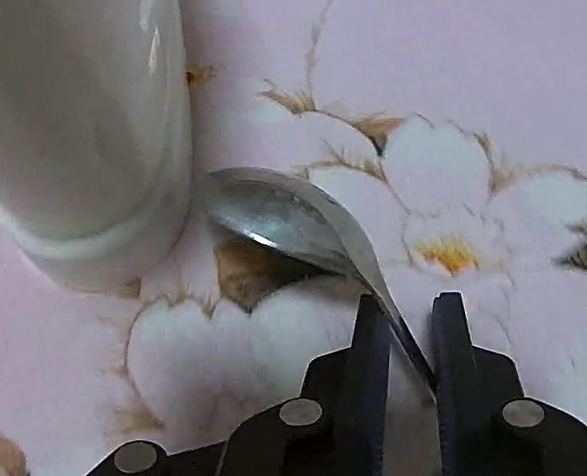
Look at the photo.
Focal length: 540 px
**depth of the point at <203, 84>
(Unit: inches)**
6.5 inches

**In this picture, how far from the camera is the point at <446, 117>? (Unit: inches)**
6.3 inches

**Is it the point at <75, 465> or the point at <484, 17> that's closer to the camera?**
the point at <75, 465>

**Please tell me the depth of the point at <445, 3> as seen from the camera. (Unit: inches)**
7.0 inches

